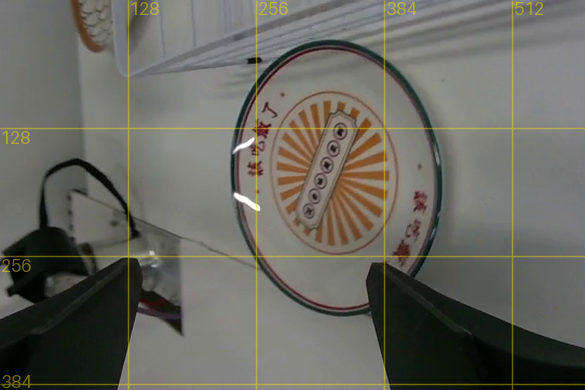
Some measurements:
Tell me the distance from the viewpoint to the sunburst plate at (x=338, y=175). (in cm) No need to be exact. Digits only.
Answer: 32
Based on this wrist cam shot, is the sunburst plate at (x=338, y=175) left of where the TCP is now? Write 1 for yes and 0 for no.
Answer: 0
